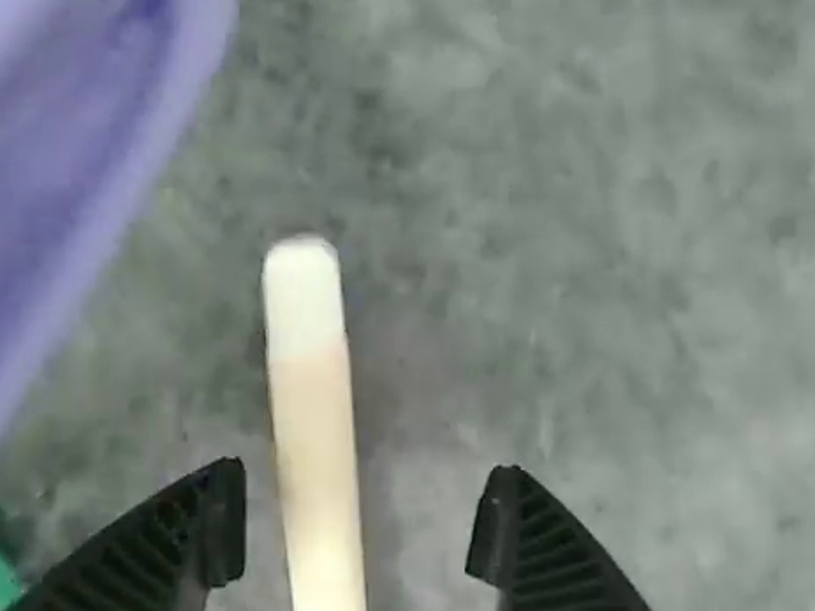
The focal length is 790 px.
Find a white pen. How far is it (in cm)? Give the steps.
Position in the image: (314, 446)
Opposite edges: (282, 511), (358, 506)
Span in pixels = sqrt((358 - 282)^2 + (511 - 506)^2) = 76 px
Actual span: about 1.2 cm
Depth = focal length * actual span / span in pixels = 790 * 1.2 / 76 = 12.5 cm
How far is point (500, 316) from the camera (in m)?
0.124
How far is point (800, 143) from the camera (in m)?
0.114
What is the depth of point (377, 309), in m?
0.123
